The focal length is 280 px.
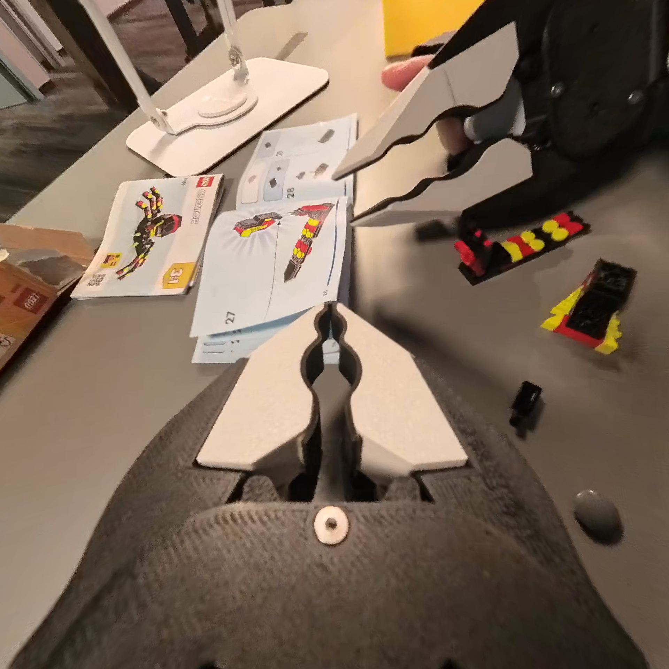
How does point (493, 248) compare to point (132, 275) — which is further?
point (132, 275)

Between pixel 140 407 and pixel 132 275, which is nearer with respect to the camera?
pixel 140 407

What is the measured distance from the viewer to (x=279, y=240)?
0.648ft

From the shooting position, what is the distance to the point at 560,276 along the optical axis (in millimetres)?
171

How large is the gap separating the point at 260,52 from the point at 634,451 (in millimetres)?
597

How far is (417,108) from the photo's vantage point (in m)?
0.14

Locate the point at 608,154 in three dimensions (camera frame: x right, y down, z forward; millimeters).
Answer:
(205, -135, 211)

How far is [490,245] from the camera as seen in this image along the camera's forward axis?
0.15 meters

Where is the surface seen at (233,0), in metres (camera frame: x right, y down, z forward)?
(-1.002, -3.317, 2.788)

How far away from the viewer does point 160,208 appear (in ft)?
0.84

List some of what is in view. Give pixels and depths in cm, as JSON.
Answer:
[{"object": "black-red-yellow strip", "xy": [521, 250], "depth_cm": 17.4}, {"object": "open instruction booklet", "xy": [271, 260], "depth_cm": 19.0}]

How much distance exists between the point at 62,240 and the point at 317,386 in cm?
27.2

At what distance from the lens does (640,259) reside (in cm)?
16.7

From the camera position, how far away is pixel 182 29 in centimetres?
171.4

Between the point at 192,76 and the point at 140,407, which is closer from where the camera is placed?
the point at 140,407

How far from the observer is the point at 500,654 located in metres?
0.04

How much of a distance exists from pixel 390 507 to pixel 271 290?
0.15 metres

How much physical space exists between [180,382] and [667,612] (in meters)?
0.24
